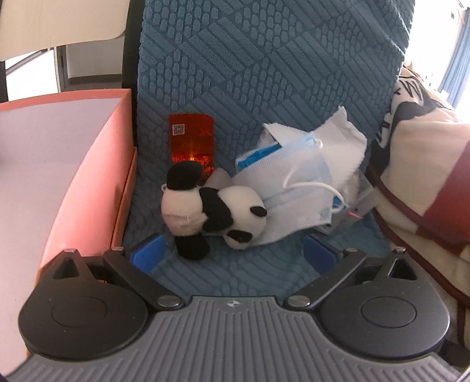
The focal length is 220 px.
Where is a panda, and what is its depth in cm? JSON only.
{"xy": [232, 212], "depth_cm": 20.2}
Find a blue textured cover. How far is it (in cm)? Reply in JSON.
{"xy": [247, 64], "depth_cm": 21.6}
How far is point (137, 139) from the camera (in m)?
0.261
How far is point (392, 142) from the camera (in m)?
0.260
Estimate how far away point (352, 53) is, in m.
0.212
